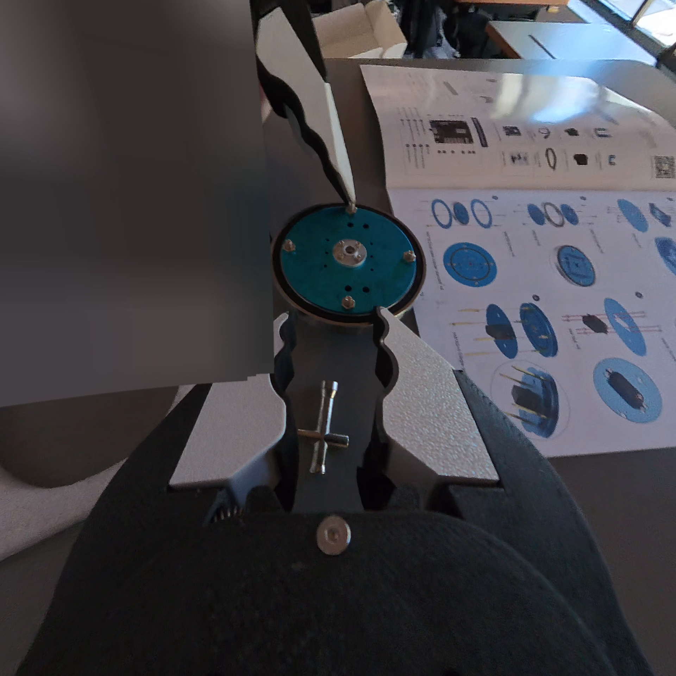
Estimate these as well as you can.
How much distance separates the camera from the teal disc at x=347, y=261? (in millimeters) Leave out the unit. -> 167
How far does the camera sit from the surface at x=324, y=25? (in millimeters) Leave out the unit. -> 1053
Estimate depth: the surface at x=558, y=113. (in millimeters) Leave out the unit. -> 277
